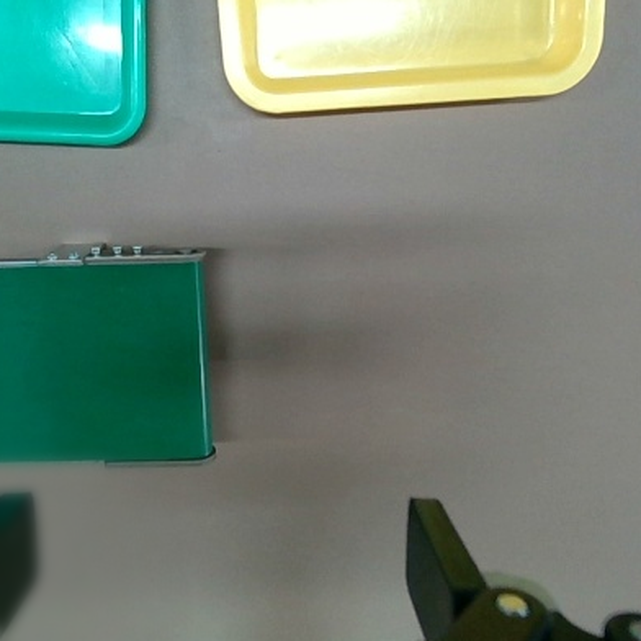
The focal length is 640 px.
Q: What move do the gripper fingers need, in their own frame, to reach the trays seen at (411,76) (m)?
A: 0.118m to the right / 0.176m up / 0.318m forward
